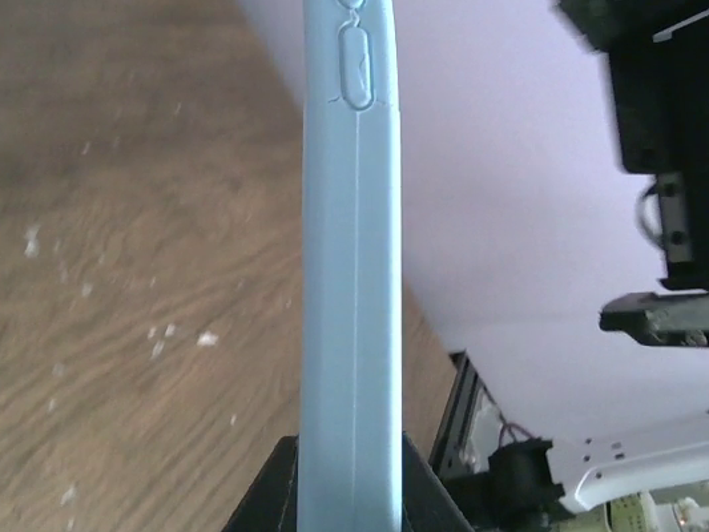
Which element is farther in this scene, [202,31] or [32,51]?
[202,31]

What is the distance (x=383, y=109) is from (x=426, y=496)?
0.050 metres

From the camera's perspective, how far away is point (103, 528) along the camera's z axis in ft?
0.981

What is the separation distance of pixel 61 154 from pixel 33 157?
24mm

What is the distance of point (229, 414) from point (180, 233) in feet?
0.537

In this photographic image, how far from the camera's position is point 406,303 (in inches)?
30.64

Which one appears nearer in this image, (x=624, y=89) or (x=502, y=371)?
(x=624, y=89)

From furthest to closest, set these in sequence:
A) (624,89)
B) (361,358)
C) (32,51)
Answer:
1. (32,51)
2. (624,89)
3. (361,358)

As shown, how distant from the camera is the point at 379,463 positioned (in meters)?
0.058

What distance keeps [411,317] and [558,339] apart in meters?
0.242

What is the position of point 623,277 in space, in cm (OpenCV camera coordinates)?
(38.6, 1.6, 75.5)

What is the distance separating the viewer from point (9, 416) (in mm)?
285

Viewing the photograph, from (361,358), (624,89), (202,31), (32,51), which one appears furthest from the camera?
(202,31)

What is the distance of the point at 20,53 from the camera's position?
40.0cm

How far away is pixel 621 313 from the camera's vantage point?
0.151m

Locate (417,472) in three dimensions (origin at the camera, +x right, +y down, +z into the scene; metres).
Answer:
(0.009, 0.029, 0.074)

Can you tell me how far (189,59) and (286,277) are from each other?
275mm

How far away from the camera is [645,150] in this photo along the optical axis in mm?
210

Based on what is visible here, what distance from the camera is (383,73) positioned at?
0.220 ft

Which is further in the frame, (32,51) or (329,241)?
(32,51)

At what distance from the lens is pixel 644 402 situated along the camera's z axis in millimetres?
811

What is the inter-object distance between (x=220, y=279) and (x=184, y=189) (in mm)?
94

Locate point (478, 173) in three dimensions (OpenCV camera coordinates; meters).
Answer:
(0.181, -0.135, 0.773)
